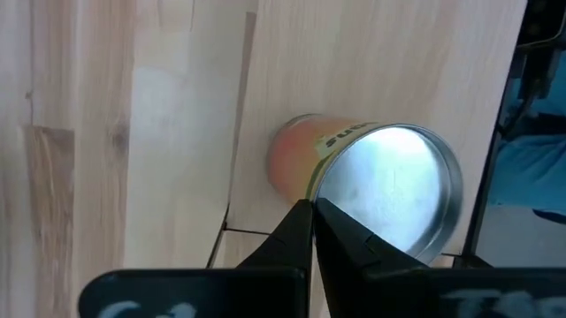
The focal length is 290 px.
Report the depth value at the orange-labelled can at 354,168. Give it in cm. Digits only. 11.8
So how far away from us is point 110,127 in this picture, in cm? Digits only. 24.2
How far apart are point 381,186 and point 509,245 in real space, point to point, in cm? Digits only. 136.8
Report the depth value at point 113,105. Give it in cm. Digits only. 24.0
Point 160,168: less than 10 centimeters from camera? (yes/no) no
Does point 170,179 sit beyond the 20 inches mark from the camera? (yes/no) no
